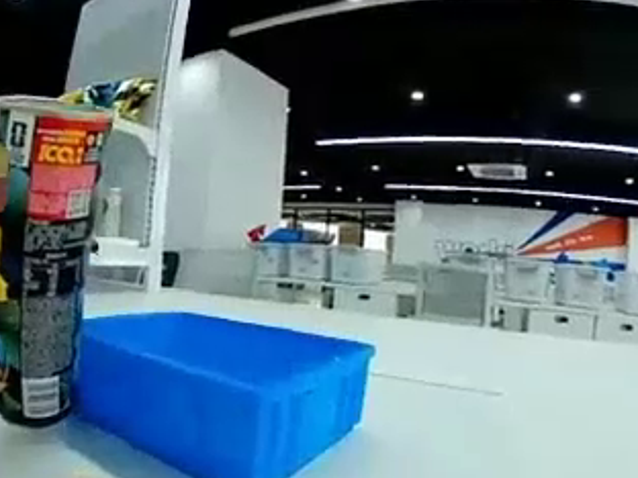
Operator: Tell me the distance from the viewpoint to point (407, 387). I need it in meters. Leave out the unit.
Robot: 0.488
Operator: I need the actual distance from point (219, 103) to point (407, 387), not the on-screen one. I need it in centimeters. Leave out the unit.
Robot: 295.2
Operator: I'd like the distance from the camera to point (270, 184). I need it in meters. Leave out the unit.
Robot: 3.697
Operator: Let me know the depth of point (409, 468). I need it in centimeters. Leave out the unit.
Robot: 27.3
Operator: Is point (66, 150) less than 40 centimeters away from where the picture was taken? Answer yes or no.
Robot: Yes.
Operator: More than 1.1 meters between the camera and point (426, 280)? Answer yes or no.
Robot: Yes.
